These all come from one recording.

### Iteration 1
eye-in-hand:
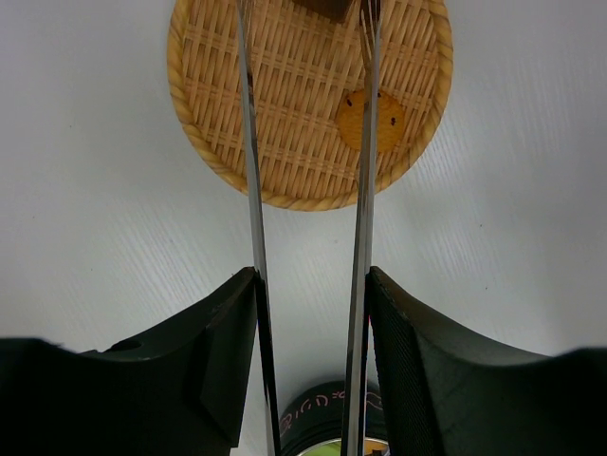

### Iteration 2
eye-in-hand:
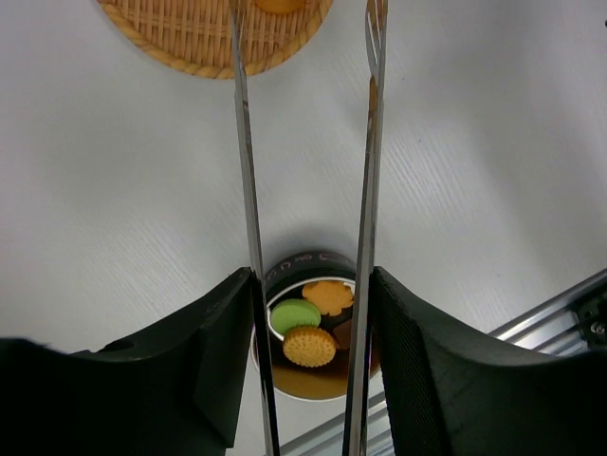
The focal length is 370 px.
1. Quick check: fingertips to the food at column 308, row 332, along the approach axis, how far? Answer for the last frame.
Along the tool axis, the food at column 308, row 332 sits beyond the tool tip by 5.7 cm.
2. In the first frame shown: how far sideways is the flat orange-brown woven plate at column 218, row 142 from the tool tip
I need to move sideways to line up with the flat orange-brown woven plate at column 218, row 142, and the move is 6.1 cm to the left.
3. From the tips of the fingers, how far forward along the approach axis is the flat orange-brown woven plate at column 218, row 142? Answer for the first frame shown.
The fingertips would draw level with the flat orange-brown woven plate at column 218, row 142 after a forward move of 11.8 cm.
